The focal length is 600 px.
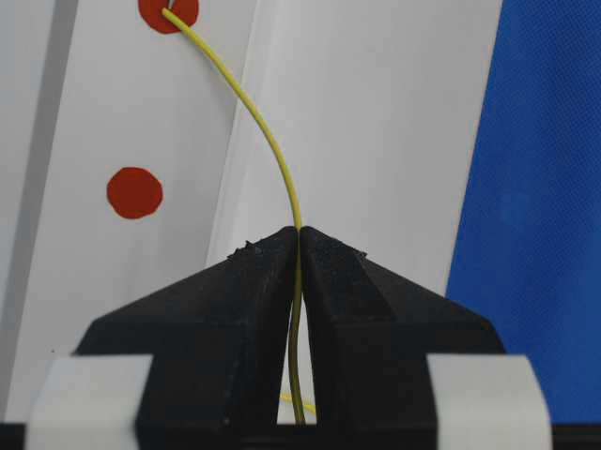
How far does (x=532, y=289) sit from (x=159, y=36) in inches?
6.20

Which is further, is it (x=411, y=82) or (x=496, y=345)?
(x=411, y=82)

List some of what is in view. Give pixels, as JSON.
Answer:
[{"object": "solder", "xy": [283, 169]}]

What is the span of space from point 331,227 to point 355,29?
0.228 ft

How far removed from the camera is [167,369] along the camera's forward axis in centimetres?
6.8

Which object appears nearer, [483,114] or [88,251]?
[88,251]

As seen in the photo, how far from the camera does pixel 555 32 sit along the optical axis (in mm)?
214

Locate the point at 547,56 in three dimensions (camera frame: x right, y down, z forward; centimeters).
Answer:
(9.3, -5.9, 21.5)

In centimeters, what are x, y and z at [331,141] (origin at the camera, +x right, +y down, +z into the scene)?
(1.5, -2.8, 20.8)

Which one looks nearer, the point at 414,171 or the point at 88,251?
the point at 88,251

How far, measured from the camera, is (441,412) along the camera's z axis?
0.06 meters

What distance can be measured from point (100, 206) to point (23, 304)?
0.05m

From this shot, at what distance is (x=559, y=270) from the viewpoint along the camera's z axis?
22.0 cm

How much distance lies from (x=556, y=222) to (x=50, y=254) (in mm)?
175

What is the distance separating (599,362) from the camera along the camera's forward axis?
0.22m

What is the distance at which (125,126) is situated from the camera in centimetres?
18.2

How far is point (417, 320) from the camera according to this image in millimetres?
78

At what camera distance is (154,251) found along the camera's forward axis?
18.5 cm
